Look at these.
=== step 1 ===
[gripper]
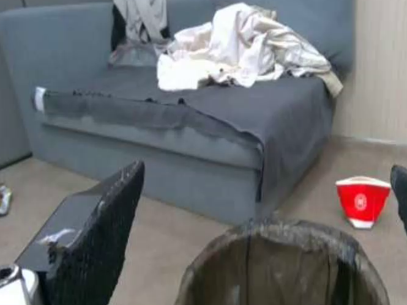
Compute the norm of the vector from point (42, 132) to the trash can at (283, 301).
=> about 144.7 cm
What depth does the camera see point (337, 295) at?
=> about 39.6 cm
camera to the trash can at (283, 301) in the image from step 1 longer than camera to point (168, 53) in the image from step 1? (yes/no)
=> no
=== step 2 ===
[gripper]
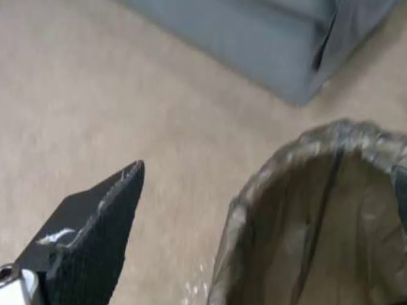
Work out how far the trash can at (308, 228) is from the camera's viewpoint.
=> about 27.6 cm
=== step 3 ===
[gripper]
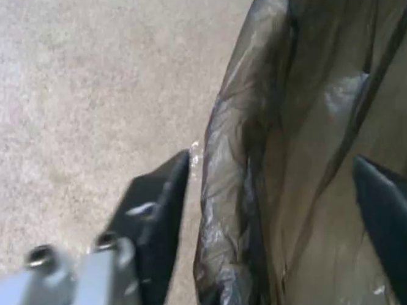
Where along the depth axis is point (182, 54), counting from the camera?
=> about 44.4 cm
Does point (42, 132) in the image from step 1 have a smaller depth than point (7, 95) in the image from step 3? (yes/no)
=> no
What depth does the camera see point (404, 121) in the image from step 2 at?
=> about 65.1 cm
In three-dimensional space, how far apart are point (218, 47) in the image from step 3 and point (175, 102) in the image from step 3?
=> about 10.0 cm
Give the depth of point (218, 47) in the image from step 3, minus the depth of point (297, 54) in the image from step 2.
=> -15.6 cm
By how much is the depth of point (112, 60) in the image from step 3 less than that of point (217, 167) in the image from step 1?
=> 45.4 cm
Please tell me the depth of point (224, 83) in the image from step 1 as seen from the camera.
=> about 107.8 cm
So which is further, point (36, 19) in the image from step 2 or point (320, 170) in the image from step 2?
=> point (36, 19) in the image from step 2
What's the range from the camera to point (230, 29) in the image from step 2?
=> about 72.3 cm
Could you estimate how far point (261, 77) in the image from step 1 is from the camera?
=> about 111.8 cm
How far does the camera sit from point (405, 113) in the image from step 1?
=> about 120.9 cm
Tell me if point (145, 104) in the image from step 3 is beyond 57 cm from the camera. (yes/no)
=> no
